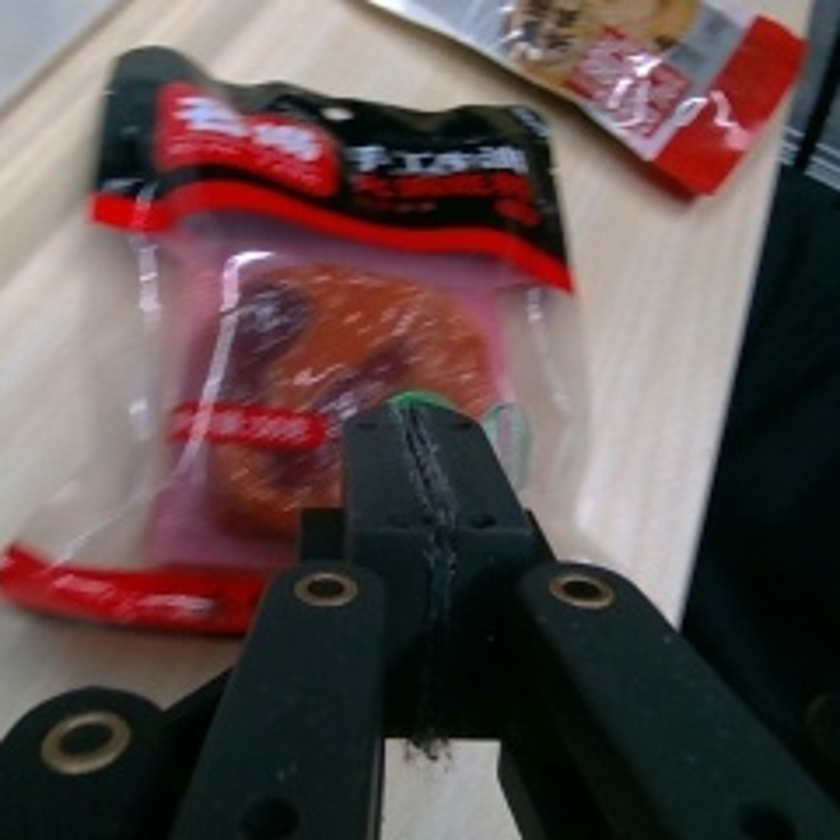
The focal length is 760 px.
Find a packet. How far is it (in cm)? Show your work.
Location: (337, 222)
Opposite edges: (140, 336), (575, 409)
Size in the image = √((575 − 140)² + (409 − 336)²) = 441 px
Physical size ≈ 10.1 cm
Depth = focal length × physical size ÷ size in the image = 760 × 10.1 ÷ 441 = 17.4 cm
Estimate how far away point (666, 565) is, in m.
0.165
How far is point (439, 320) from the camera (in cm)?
15.6
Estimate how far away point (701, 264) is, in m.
0.207
